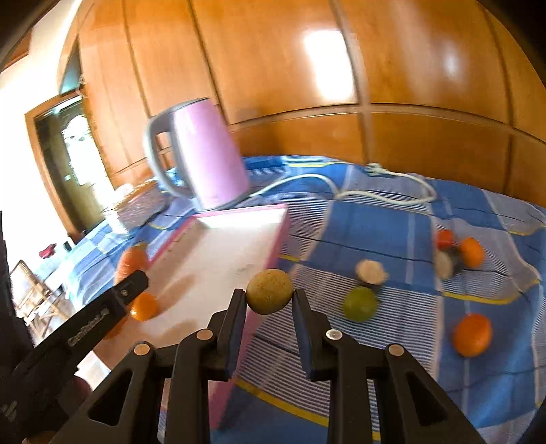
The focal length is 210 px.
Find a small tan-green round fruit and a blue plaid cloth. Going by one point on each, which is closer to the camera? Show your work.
Small tan-green round fruit: at (269, 290), depth ≈ 11.2 cm
Blue plaid cloth: at (392, 222), depth ≈ 26.7 cm
Compare the depths: 11.2 < 26.7
Closer to the camera: small tan-green round fruit
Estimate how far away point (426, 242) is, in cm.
22.4
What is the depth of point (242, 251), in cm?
29.4
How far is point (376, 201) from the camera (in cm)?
30.7
